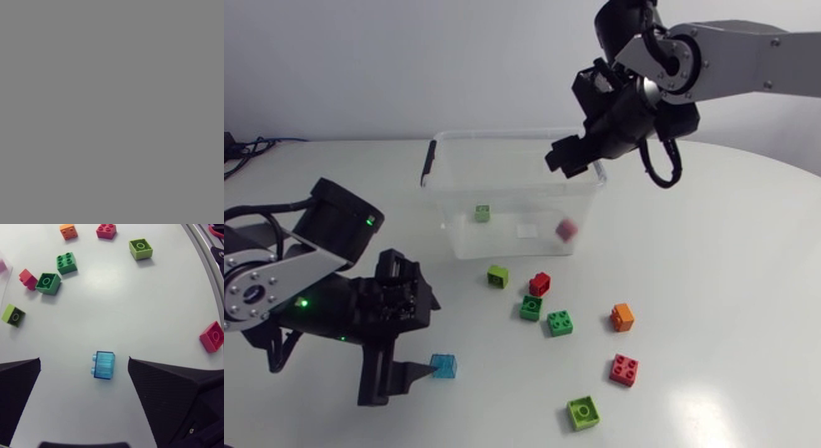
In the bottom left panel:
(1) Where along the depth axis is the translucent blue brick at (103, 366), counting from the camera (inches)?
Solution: 6.2 in.
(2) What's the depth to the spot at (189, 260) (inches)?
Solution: 8.3 in.
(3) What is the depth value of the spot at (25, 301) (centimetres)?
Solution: 21.8 cm.
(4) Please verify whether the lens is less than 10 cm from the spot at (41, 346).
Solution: No.
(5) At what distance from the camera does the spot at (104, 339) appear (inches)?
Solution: 7.6 in.
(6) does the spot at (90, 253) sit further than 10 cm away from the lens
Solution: Yes.
